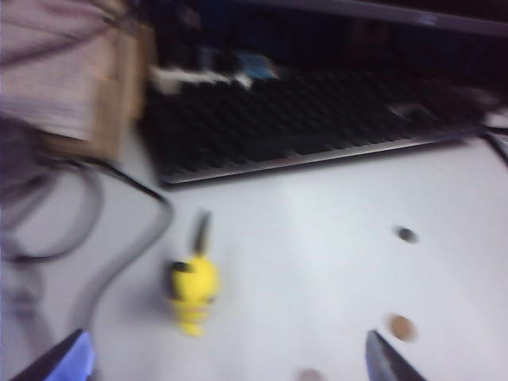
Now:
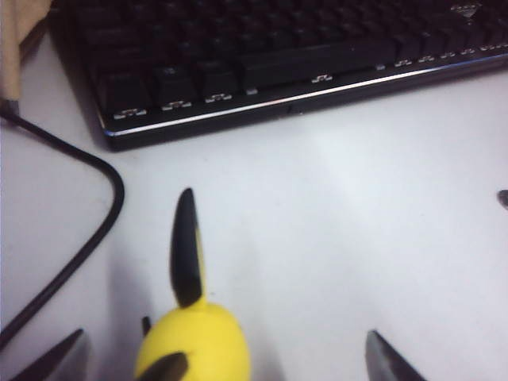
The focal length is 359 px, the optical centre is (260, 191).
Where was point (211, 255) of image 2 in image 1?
[217, 248]
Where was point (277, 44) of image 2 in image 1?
[266, 134]
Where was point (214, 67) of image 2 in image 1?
[227, 147]
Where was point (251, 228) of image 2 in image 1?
[240, 236]
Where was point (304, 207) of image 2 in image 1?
[272, 228]
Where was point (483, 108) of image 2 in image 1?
[408, 176]
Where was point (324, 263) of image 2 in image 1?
[278, 257]
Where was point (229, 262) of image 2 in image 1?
[226, 252]
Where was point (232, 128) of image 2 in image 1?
[236, 182]
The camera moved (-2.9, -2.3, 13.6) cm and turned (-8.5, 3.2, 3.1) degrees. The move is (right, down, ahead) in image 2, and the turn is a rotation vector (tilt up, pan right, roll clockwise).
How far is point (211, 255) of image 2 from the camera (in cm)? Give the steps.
In image 1: (217, 248)
Lens distortion: small
Corrected for the turn = (217, 248) rotated by (8.5, -3.2, -3.1) degrees = (199, 197)
Disparity in y = 197 - 255 = -58 px
Pixels from centre = 197 - 191 = 6 px
Depth = (focal length * move down - pixels from centre * move ahead) / disparity = (359 * (-2.3) - 6 * 13.6) / (-58) = (-825.7 - 81.6) / (-58) = -907.3 / (-58) = 15.6 cm
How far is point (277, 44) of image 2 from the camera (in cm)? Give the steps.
In image 1: (266, 134)
Lens distortion: small
Corrected for the turn = (266, 134) rotated by (8.5, -3.2, -3.1) degrees = (241, 78)
Disparity in x = 241 - 277 = -36 px
Pixels from centre = 241 - 260 = -19 px
Depth = (focal length * move right - pixels from centre * move ahead) / disparity = (359 * (-2.9) - (-19) * 13.6) / (-36) = (-1041.1 - (-258.4)) / (-36) = -782.7 / (-36) = 21.7 cm
